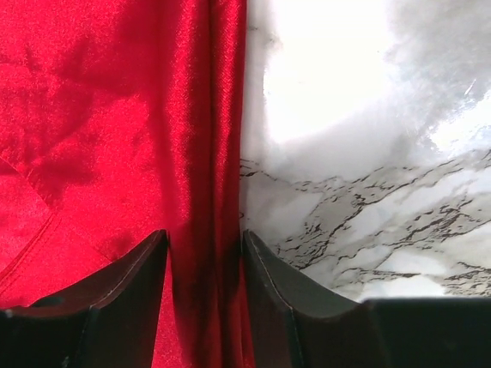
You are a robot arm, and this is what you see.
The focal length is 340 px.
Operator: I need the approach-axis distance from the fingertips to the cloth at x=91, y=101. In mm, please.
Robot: 52 millimeters
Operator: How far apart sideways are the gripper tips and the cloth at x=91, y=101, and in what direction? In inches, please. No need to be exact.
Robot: Left: 2 inches
